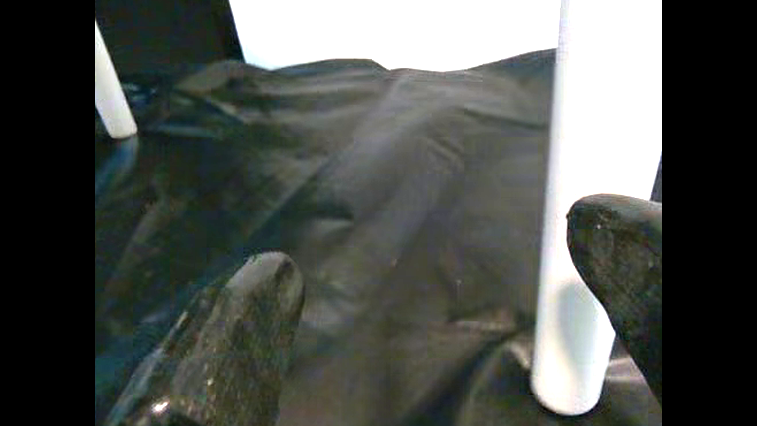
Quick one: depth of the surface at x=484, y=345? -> around 0.187 m
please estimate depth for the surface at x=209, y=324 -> around 0.070 m
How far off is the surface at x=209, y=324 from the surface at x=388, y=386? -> around 0.116 m
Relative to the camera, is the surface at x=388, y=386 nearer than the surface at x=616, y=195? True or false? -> false
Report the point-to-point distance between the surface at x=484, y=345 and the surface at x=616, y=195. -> around 0.111 m
